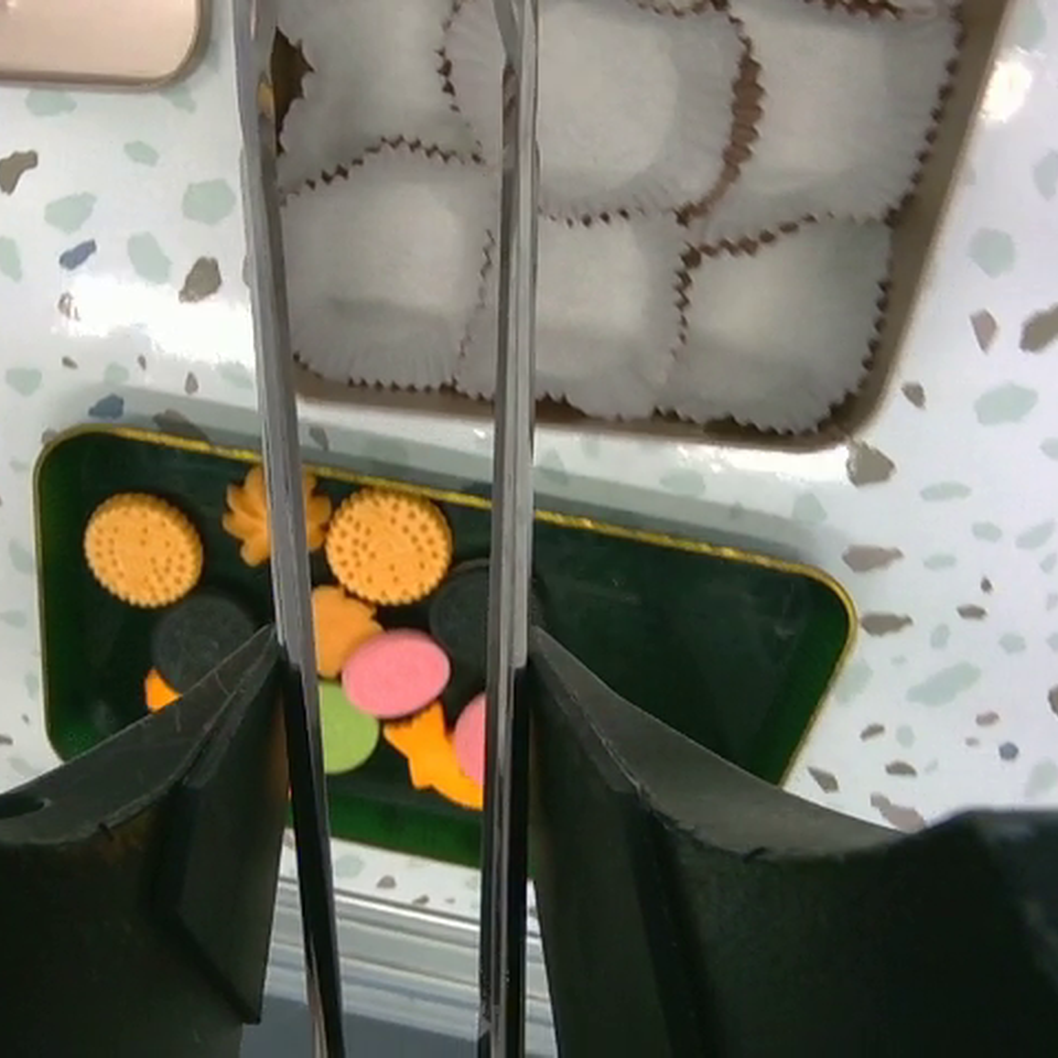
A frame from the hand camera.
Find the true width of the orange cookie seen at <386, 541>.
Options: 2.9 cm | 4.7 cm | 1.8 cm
4.7 cm
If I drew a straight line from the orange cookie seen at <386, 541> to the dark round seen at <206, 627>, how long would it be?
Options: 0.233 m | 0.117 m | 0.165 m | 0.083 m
0.083 m
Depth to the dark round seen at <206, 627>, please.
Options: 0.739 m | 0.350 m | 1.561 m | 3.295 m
0.350 m
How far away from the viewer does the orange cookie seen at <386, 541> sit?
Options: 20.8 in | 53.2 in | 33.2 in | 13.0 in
13.0 in
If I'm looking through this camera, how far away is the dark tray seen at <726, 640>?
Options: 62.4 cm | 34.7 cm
34.7 cm
